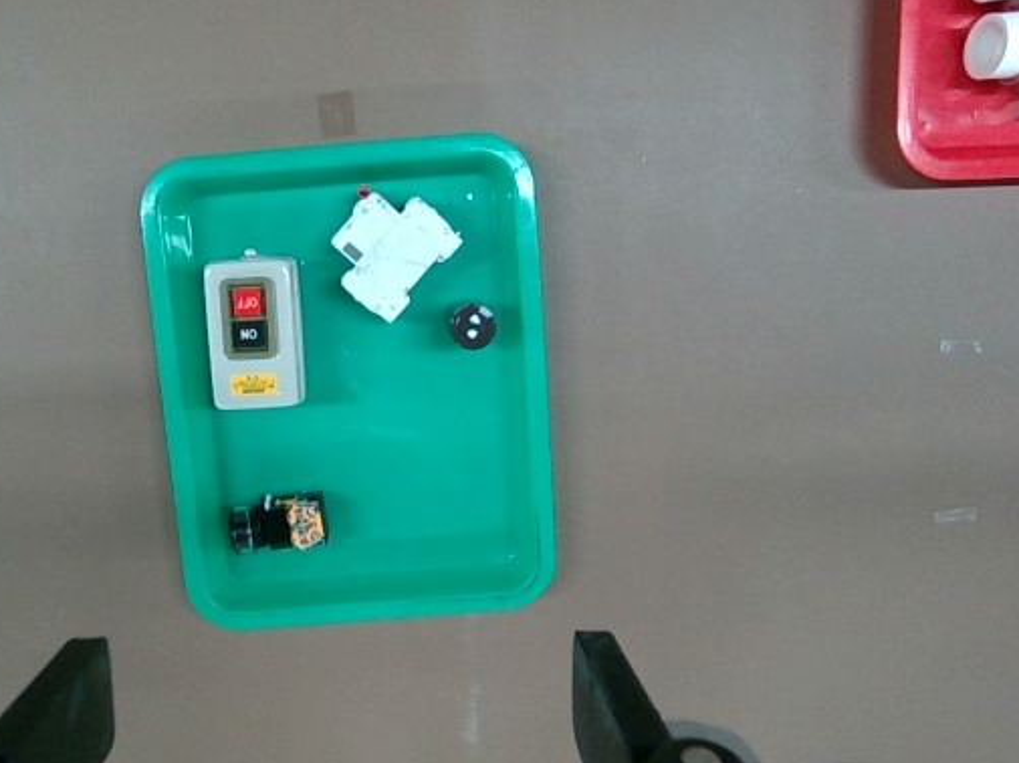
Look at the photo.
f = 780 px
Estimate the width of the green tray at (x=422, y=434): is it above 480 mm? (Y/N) N
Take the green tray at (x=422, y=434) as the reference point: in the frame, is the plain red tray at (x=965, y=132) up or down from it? Up
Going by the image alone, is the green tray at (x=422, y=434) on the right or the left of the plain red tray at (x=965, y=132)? Left
